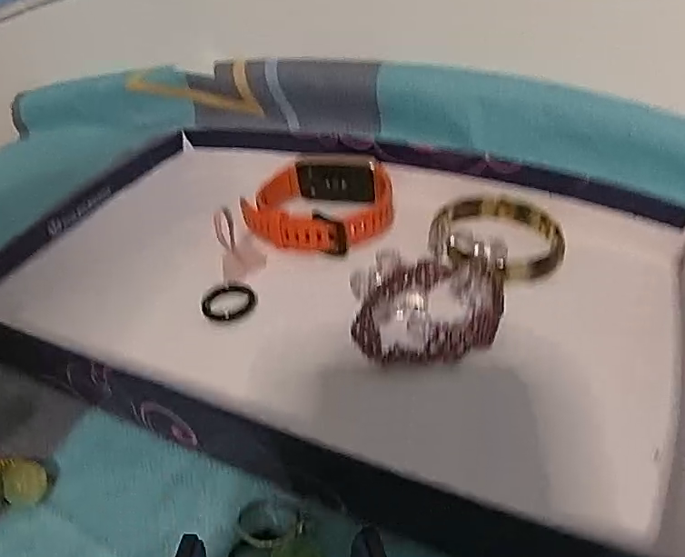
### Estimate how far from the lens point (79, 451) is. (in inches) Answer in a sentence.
Point (79, 451) lies at roughly 6.7 in from the camera.

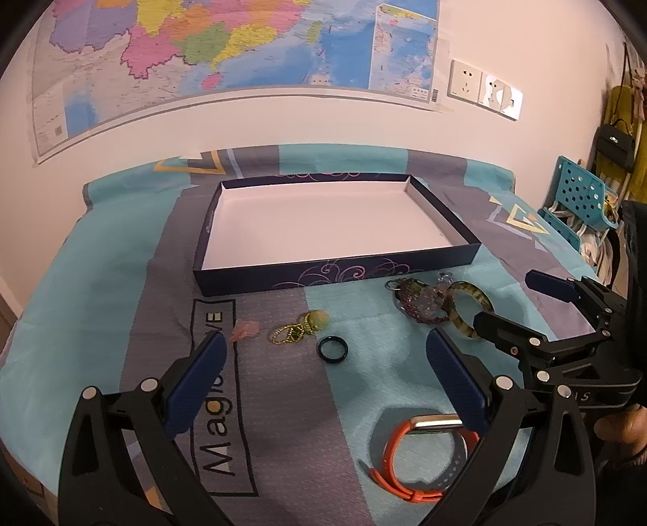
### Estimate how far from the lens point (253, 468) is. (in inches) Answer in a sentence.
Point (253, 468) lies at roughly 4.2 in from the camera.

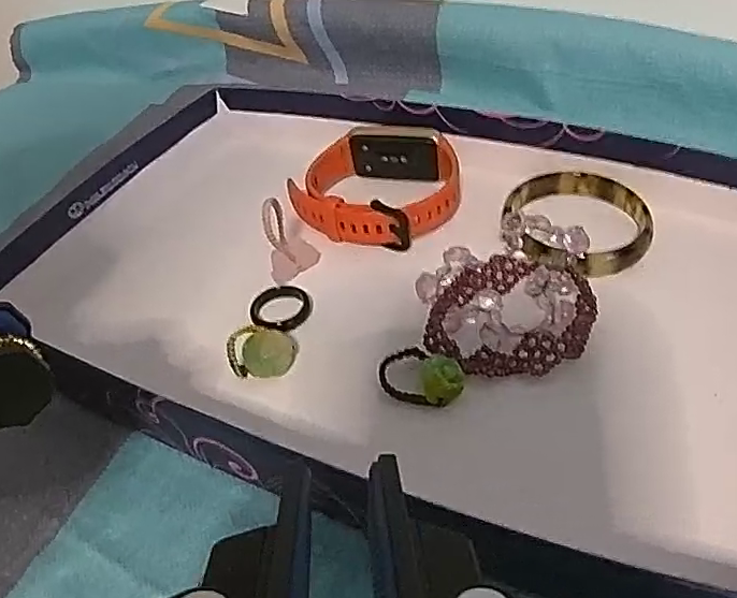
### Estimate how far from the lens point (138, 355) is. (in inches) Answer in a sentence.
Point (138, 355) lies at roughly 9.1 in from the camera.

